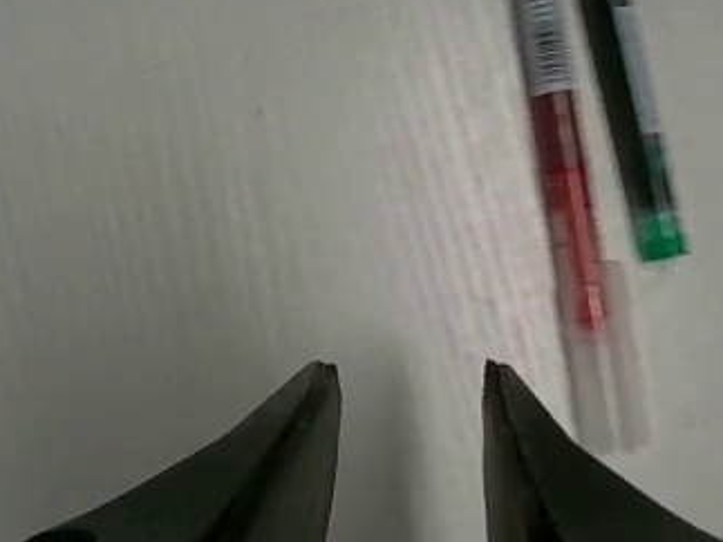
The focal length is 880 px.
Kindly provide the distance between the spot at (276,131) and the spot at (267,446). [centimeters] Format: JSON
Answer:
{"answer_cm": 11.1}
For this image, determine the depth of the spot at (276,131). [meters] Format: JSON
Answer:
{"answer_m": 0.203}
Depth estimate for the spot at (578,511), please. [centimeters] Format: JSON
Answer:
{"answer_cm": 8.3}
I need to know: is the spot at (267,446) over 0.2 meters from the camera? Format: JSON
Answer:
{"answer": false}
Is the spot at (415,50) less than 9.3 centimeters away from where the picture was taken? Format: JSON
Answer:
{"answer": false}
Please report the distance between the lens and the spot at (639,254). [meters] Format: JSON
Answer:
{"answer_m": 0.202}
